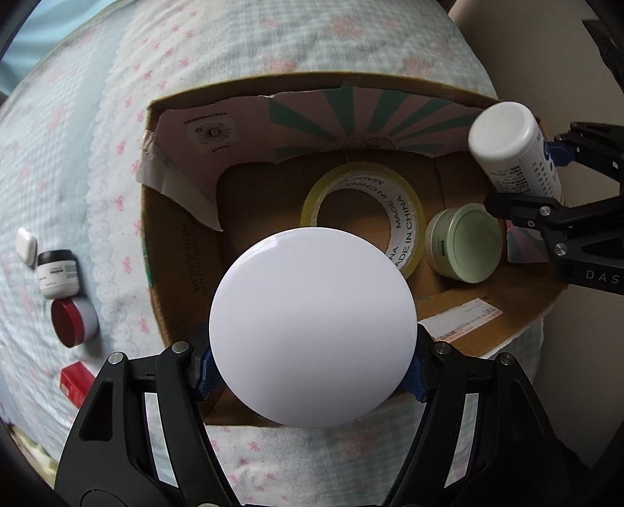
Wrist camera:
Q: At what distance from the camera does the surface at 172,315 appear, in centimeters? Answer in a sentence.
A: In this image, the depth of the surface at 172,315 is roughly 9.8 centimeters.
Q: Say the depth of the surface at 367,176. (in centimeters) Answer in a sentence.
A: The surface at 367,176 is at a depth of 16.8 centimeters.
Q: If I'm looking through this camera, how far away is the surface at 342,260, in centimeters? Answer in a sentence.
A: The range from the camera to the surface at 342,260 is 7.6 centimeters.
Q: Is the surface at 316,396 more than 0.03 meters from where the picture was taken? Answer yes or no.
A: yes
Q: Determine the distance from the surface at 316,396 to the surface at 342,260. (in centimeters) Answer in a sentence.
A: The estimated distance from the surface at 342,260 to the surface at 316,396 is 4.5 centimeters.
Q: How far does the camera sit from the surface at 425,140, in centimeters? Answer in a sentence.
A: The camera sees the surface at 425,140 at a depth of 17.6 centimeters.
